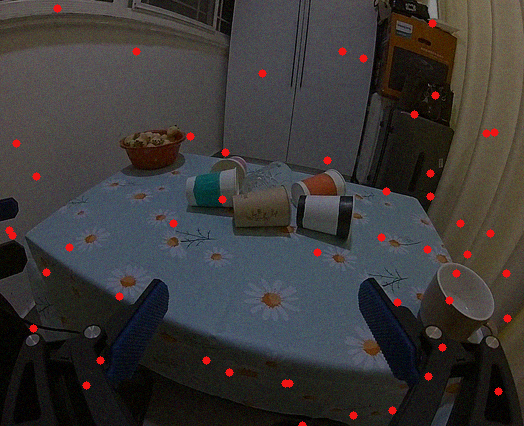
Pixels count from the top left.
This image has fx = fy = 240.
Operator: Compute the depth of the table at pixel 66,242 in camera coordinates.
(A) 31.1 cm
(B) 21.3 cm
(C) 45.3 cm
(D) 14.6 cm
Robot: (A) 31.1 cm
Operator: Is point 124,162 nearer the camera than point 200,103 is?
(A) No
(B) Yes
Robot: (B) Yes
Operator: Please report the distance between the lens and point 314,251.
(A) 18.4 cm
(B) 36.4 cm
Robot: (B) 36.4 cm
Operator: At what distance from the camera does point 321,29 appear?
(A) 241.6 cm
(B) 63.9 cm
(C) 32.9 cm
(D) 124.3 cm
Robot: (D) 124.3 cm
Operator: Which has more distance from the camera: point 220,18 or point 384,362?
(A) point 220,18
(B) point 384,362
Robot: (A) point 220,18
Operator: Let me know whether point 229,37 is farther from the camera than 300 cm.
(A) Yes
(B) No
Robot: (B) No
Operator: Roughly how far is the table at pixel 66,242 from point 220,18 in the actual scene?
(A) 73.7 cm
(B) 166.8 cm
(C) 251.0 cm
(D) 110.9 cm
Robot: (B) 166.8 cm
